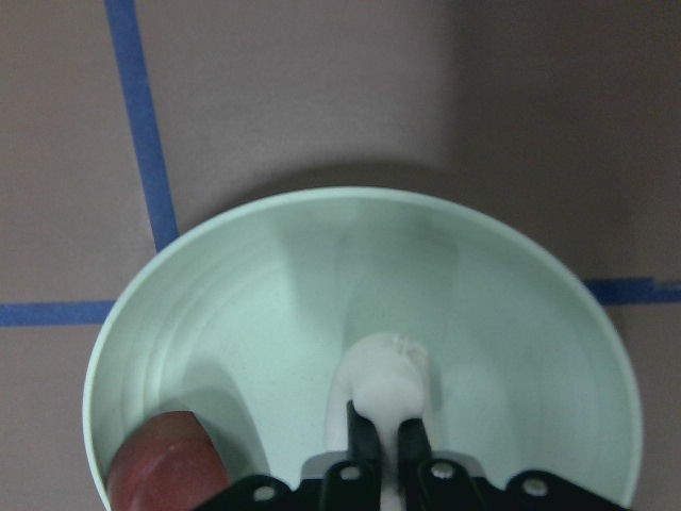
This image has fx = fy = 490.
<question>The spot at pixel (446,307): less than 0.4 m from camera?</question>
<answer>yes</answer>
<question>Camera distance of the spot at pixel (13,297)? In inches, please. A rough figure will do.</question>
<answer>That's 9 in.</answer>
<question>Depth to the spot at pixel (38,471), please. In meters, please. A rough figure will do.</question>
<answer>It's 0.25 m away.</answer>
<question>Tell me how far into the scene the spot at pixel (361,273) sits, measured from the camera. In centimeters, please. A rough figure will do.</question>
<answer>The spot at pixel (361,273) sits about 21 cm away.</answer>
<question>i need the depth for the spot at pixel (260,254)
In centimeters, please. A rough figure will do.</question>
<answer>I'd estimate 21 cm.</answer>
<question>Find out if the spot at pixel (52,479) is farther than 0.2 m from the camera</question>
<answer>yes</answer>
